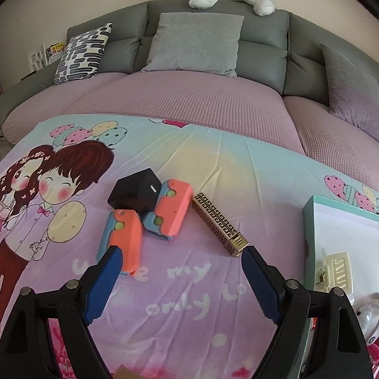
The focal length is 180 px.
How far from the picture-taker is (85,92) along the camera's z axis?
58.0 cm

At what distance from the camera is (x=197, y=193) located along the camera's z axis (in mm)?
226

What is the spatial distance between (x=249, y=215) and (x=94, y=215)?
0.191 m

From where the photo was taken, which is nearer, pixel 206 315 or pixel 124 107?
pixel 206 315

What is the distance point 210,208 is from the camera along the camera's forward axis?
0.629 ft

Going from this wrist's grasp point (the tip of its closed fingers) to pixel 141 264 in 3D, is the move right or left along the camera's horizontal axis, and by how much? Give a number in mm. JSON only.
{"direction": "left", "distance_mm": 42}

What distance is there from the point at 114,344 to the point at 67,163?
27.8 centimetres

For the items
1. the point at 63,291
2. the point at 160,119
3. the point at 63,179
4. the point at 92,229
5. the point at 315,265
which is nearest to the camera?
the point at 63,291

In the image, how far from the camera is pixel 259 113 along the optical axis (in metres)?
0.403

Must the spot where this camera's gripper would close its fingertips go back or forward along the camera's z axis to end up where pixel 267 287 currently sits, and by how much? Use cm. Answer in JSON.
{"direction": "back", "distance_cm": 5.6}

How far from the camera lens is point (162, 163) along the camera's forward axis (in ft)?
0.843

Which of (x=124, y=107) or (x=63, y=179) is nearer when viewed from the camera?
(x=63, y=179)

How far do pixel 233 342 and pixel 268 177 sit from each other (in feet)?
0.710

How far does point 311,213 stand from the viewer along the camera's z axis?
0.177m

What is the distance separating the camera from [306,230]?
18.6 centimetres

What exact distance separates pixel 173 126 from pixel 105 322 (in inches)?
12.93

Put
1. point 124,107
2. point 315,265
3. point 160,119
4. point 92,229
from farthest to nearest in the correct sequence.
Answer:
point 124,107 > point 160,119 > point 92,229 > point 315,265

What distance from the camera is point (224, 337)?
12.1 centimetres

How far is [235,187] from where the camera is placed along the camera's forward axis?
9.15 inches

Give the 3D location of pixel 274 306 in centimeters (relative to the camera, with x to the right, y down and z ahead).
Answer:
(4.0, 5.3, 6.3)

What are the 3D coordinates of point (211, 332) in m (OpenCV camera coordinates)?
(0.022, 0.130, 0.125)

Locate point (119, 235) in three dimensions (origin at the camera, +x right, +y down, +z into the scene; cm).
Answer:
(-7.1, 4.6, 16.7)

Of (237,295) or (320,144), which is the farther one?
(320,144)

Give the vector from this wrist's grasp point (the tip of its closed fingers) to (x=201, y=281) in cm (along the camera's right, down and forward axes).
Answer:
(2.0, 4.7, 3.1)

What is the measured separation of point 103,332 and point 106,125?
0.359m

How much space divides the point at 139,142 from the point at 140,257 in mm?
193

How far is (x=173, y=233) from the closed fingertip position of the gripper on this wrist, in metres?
0.051
